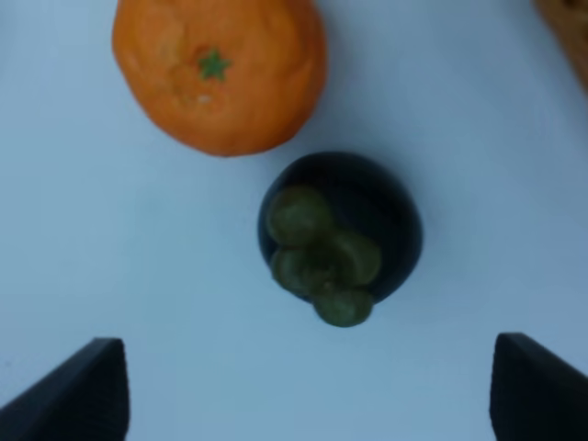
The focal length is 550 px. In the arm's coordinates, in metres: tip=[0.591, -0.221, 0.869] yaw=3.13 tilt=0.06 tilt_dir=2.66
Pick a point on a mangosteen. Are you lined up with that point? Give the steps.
Mangosteen: pixel (340, 234)
Where the gripper would land: (293, 222)
Error right in the picture: about 0.016 m
Error up in the picture: about -0.003 m
Picture right, in the arm's axes = (cos(yaw), sin(yaw)) = (cos(3.13), sin(3.13)) = (-1.000, 0.012)
Picture up, in the arm's axes = (-sin(yaw), cos(yaw)) = (-0.012, -1.000)
Move = error right * picture right + error up * picture up = 0.016 * (-1.000, 0.012) + (-0.003) * (-0.012, -1.000) = (-0.016, 0.003) m
Target = tip + move = (0.591, -0.221) + (-0.016, 0.003) = (0.575, -0.218) m
Distance to move = sqrt((-0.016)^2 + 0.003^2) = 0.016 m
Lined up (within 0.02 m)? 0.016 < 0.02, so yes
